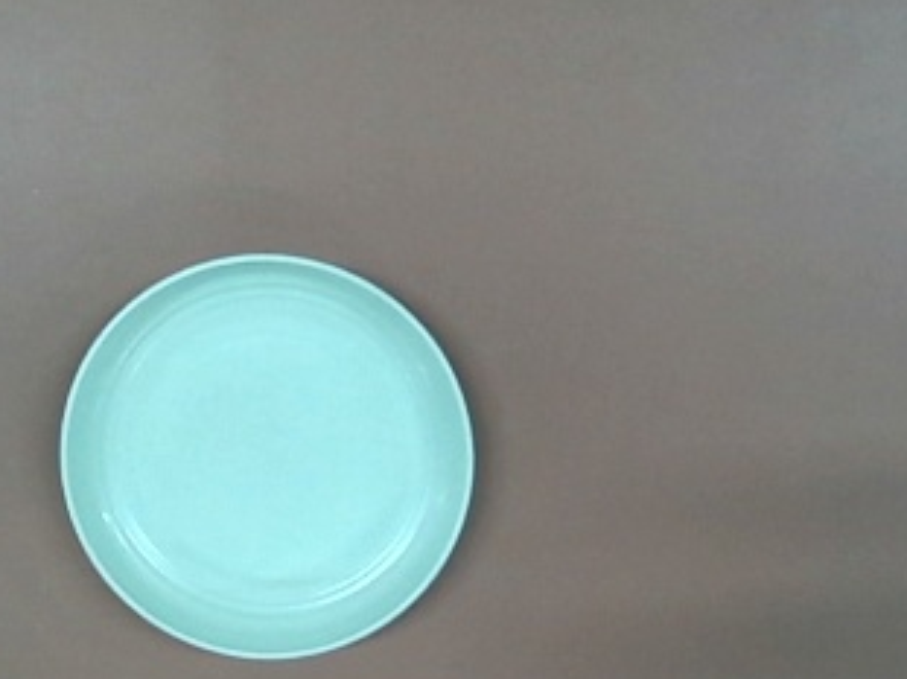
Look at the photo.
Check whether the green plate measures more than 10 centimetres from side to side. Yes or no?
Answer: Yes.
